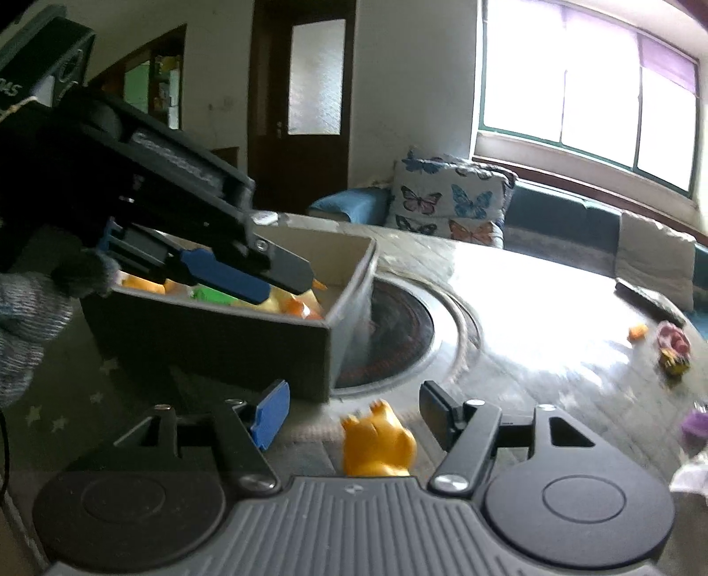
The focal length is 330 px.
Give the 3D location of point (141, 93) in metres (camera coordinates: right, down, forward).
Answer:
(-2.524, -2.534, 2.672)

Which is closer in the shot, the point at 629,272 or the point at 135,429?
the point at 135,429

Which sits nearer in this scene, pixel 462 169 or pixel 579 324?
pixel 579 324

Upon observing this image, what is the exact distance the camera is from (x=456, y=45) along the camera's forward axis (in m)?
1.433

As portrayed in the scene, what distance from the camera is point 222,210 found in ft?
0.316

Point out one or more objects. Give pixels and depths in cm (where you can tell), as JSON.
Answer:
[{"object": "orange toy", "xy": [379, 443], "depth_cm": 16.3}, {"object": "dark remote", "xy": [651, 301]}, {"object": "box", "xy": [266, 341], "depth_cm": 21.2}, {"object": "round inset plate", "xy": [398, 337], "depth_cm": 32.2}]

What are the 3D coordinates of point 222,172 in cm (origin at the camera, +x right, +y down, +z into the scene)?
(-4.4, -4.5, 9.8)

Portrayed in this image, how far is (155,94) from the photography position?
2416 mm

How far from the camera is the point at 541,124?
6.448 ft

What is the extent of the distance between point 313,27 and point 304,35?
10.5 centimetres

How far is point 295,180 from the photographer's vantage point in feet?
7.957

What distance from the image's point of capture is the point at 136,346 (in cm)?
25.4

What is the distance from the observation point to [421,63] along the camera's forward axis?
1561mm

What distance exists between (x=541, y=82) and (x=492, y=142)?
2.364 ft

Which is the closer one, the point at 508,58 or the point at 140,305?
the point at 140,305

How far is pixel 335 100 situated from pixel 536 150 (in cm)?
155.9

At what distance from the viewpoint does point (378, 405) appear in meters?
0.187

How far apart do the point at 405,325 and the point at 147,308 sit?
24.6cm
